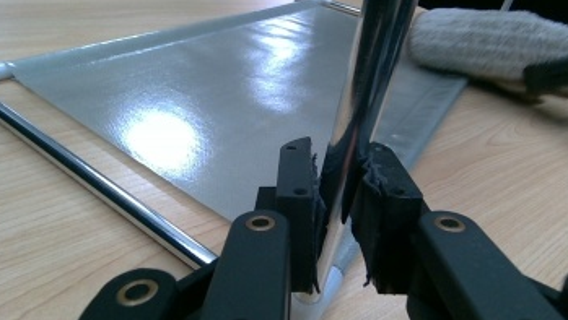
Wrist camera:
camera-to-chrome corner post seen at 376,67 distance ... 7.7 cm
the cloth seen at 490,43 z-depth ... 33.5 cm
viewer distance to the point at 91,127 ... 22.6 cm
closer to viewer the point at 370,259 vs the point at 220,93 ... the point at 370,259
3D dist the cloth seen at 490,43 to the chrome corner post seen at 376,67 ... 32.8 cm
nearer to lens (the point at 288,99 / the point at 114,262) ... the point at 114,262
